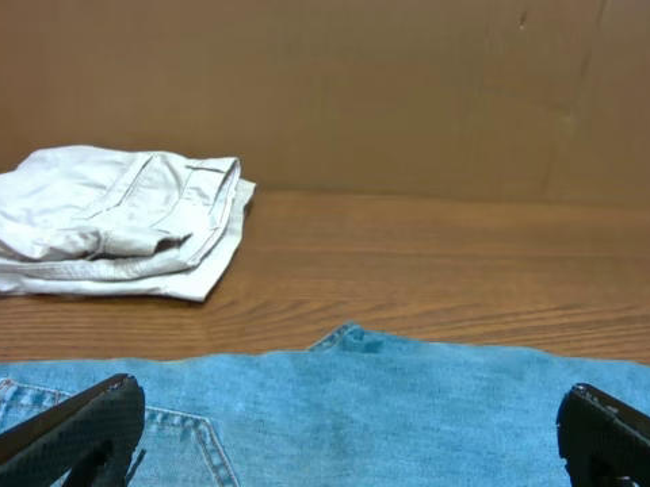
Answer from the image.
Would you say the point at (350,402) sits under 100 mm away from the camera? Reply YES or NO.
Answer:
NO.
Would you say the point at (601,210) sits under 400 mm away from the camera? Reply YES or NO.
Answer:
NO.
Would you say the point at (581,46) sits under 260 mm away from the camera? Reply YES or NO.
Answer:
NO.
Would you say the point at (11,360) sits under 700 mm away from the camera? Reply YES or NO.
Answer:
YES.
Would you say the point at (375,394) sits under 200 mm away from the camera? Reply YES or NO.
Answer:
NO.
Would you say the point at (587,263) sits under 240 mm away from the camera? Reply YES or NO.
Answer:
NO.
